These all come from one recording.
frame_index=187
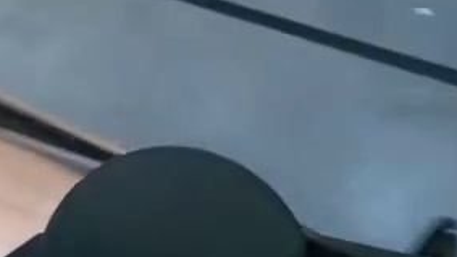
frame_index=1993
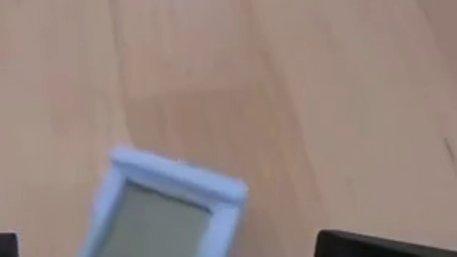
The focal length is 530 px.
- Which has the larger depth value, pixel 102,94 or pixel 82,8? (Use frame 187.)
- Pixel 82,8
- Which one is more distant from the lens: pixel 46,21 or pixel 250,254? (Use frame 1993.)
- Pixel 46,21
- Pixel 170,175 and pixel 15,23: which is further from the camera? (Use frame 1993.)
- Pixel 15,23
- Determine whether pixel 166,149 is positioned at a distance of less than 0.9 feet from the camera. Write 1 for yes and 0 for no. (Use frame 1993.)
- 1
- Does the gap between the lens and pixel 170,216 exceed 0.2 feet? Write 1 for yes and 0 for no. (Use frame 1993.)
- 1
